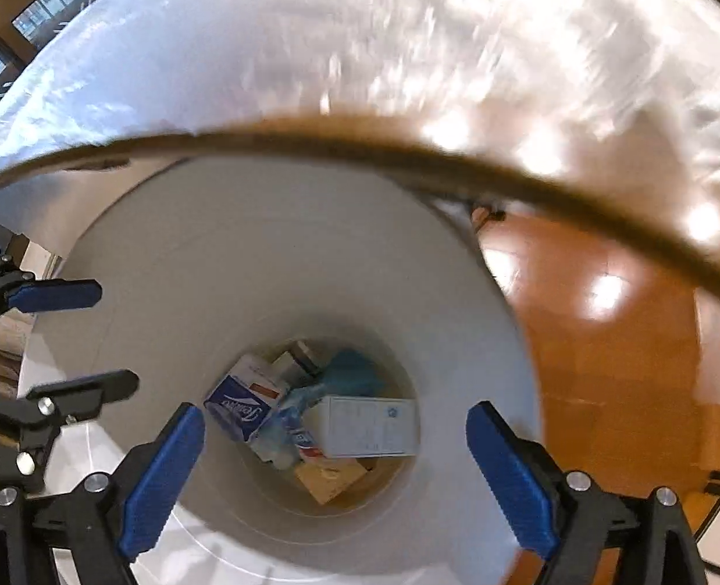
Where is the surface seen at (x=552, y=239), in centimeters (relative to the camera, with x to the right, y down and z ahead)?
(50.6, -14.5, 83.8)

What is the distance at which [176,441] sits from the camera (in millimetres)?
78

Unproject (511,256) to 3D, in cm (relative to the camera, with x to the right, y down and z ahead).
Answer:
(38.4, -9.5, 85.0)

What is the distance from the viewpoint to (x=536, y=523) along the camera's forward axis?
60 millimetres

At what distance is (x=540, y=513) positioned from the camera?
0.060 metres

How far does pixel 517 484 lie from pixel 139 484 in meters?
0.088

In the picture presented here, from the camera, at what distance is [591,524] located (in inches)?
1.97

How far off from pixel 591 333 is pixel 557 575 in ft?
2.980

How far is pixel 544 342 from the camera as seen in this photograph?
791mm

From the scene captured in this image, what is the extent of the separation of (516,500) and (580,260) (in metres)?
0.931

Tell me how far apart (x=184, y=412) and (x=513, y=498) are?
0.091m

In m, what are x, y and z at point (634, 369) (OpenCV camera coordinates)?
(0.685, 0.175, 0.680)

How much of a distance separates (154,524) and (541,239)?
3.150 feet

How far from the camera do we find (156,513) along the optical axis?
61 mm

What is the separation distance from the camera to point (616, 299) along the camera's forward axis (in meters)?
0.762

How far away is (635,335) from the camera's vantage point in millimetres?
707

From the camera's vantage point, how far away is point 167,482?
69 mm

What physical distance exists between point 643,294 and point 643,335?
4.40 inches
